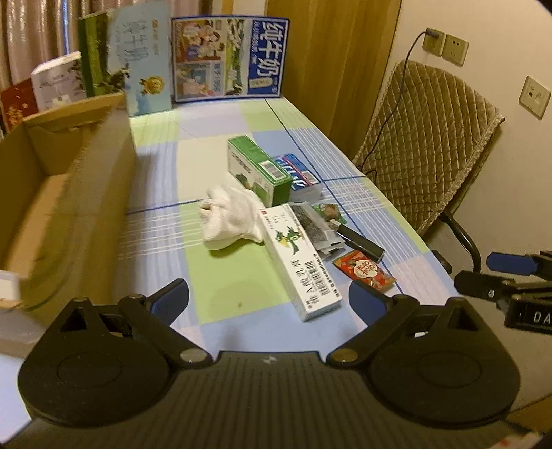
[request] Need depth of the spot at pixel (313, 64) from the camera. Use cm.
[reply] Approx. 69.9 centimeters
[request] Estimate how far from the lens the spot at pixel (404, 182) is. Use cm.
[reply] Approx. 77.2 centimeters
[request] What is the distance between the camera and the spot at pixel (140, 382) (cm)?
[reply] Approx. 4.6 centimeters
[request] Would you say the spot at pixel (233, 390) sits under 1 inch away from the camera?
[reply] No
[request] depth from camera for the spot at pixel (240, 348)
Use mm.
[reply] Approx. 213 millimeters
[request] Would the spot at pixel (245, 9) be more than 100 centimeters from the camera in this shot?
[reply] No
